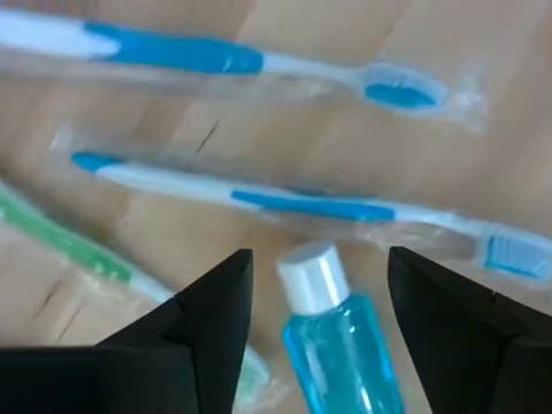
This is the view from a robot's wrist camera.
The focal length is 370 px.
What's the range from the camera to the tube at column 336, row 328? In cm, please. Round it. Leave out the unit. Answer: 13
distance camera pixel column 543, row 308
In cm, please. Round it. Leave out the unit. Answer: 15
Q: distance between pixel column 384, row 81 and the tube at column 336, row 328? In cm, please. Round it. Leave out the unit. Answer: 9
